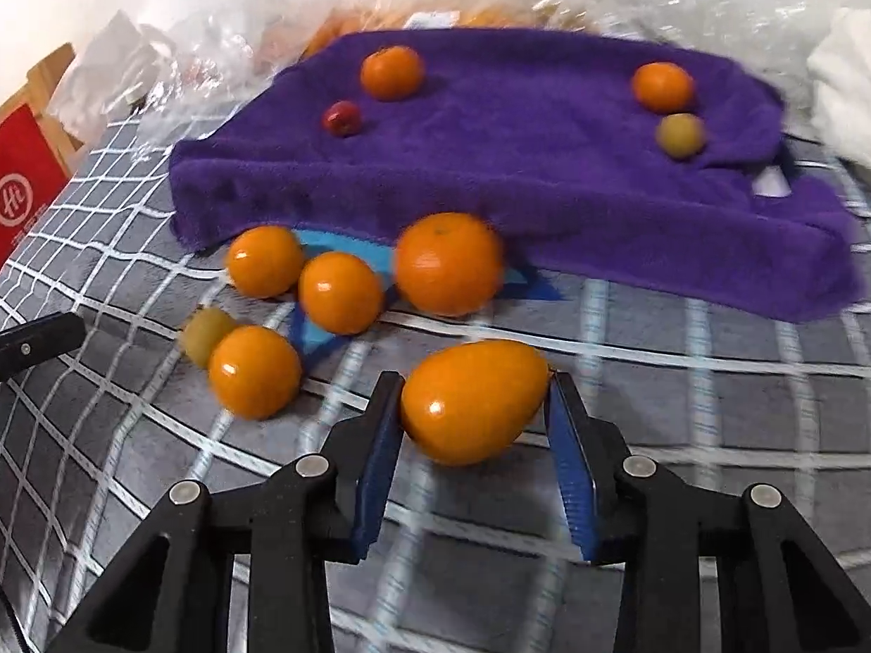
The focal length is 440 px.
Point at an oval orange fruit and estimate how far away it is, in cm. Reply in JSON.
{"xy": [474, 403], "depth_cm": 10.1}
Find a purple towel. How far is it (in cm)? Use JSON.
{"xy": [537, 160], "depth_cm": 22.6}
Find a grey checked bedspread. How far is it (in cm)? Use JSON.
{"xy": [713, 428], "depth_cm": 12.3}
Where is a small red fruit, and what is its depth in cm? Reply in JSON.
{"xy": [343, 118], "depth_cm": 24.9}
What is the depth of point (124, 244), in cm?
21.4
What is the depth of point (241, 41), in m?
0.338
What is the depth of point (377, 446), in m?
0.085
